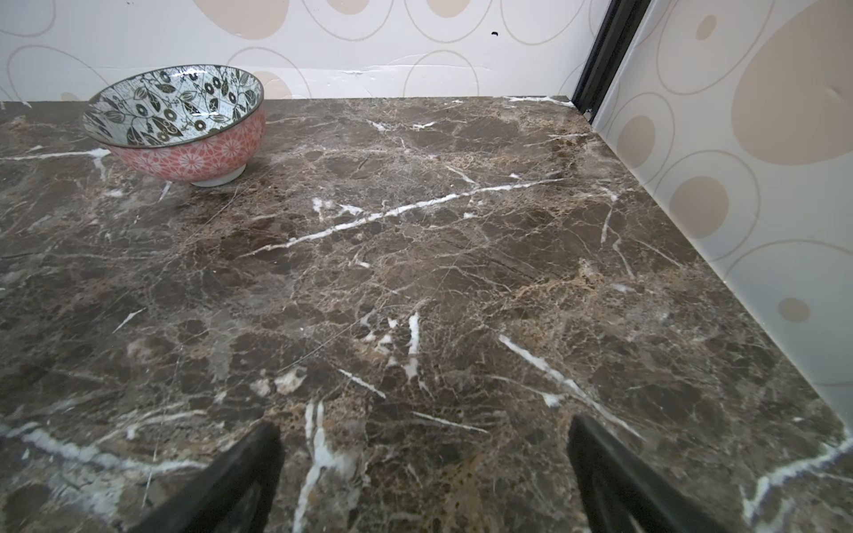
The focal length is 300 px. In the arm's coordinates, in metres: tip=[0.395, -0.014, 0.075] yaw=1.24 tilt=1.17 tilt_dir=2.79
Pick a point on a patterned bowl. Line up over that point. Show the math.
Patterned bowl: at (175, 115)
Going straight down, the gripper lands at: (420, 469)
Offset right in the picture ≈ -0.220 m
Offset up in the picture ≈ 0.236 m
Picture right, in the arm's axes = (cos(yaw), sin(yaw)) = (cos(1.24), sin(1.24)) = (0.325, 0.946)
Picture up, in the arm's axes = (-sin(yaw), cos(yaw)) = (-0.946, 0.325)
Move = offset right × picture right + offset up × picture up = -0.220 × (0.325, 0.946) + 0.236 × (-0.946, 0.325) = (-0.295, -0.131) m
New position = tip + move = (0.395, -0.014) + (-0.295, -0.131) = (0.100, -0.145) m
Length of the move = √((-0.295)² + (-0.131)²) = 0.323 m
Already lined up (within 0.02 m)? 0.323 ≥ 0.02, so no
